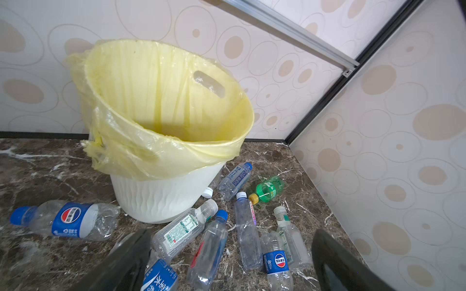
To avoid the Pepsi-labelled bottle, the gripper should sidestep right.
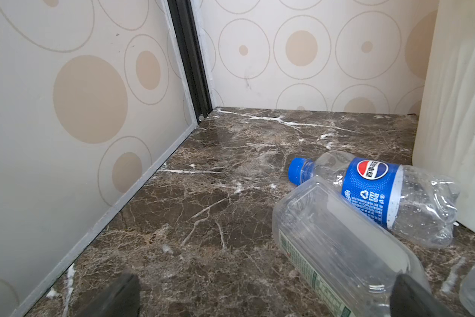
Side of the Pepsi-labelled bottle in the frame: right.
